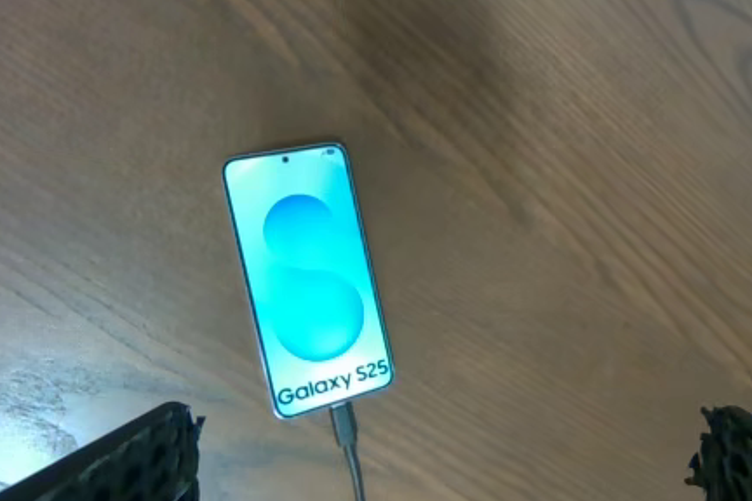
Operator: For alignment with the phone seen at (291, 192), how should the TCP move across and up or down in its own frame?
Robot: 87 mm left / 42 mm down
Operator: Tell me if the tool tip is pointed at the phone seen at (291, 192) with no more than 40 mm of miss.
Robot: No
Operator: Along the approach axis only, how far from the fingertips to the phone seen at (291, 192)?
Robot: 221 mm
